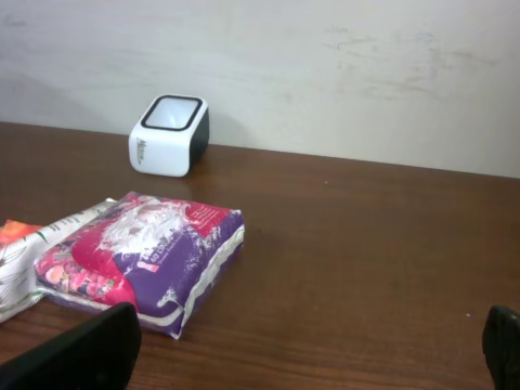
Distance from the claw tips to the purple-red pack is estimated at 8.7 in.
